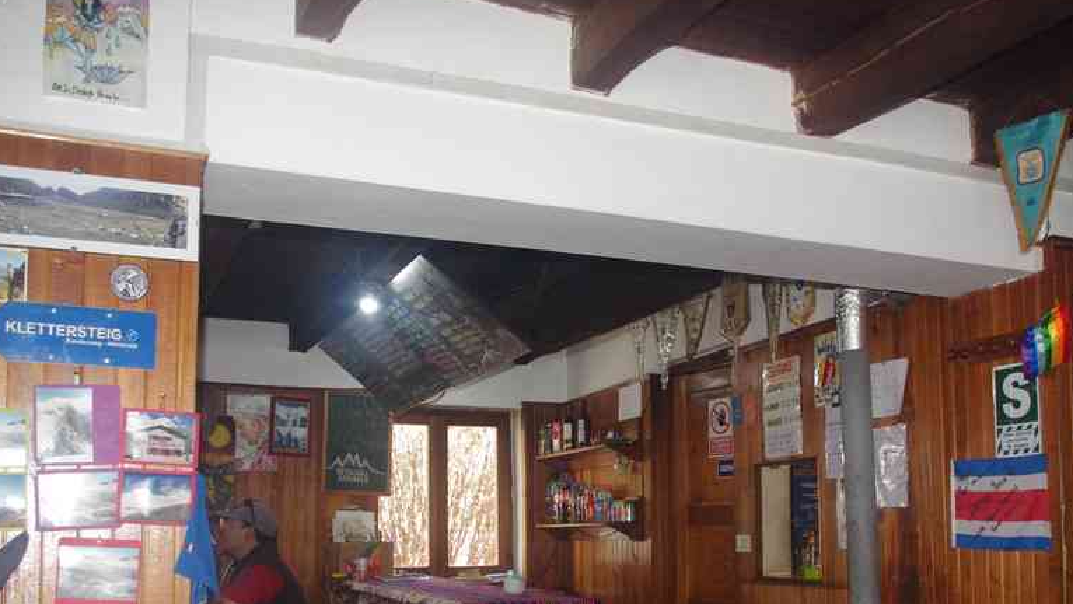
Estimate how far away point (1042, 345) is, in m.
3.295
